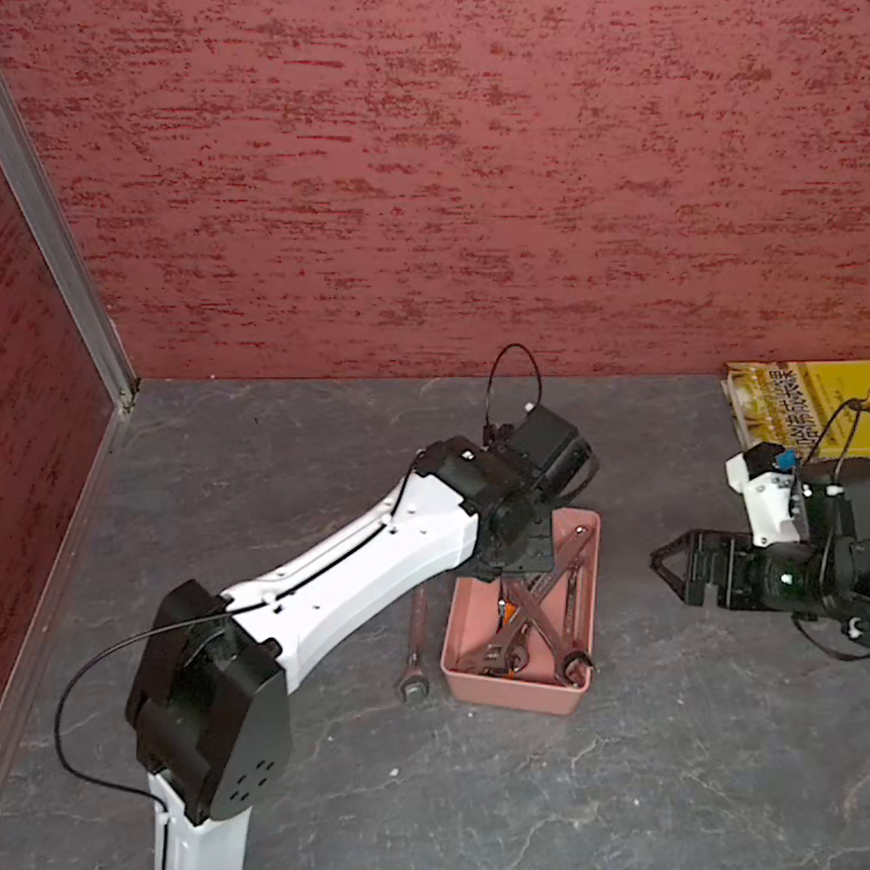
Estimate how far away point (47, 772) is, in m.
0.87
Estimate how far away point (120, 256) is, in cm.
109.6
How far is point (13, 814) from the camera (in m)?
0.85
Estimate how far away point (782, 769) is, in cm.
88.6
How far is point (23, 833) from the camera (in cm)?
83.8
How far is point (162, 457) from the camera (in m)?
1.15
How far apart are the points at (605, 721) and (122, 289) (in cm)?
85.3
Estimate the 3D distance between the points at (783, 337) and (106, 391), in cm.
100.1
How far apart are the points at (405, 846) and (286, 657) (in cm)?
43.6
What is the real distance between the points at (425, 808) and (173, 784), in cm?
37.8
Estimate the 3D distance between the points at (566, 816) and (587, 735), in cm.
8.9
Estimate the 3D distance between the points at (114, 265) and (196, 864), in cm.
82.6
